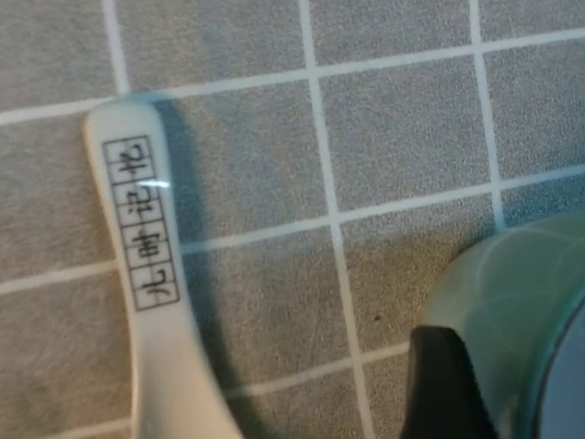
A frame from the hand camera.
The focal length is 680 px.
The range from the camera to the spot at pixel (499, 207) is 19.5 centimeters.
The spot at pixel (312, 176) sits 17.8 centimeters from the camera.
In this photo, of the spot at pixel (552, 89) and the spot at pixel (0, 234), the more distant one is the spot at pixel (552, 89).
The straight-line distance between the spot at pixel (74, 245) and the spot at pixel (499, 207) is 11.6 centimeters.
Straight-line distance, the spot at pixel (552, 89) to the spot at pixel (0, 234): 15.3 centimeters.
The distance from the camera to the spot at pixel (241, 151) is 17.3 centimeters.
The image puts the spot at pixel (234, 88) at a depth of 17.1 centimeters.
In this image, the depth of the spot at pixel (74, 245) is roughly 16.4 centimeters.
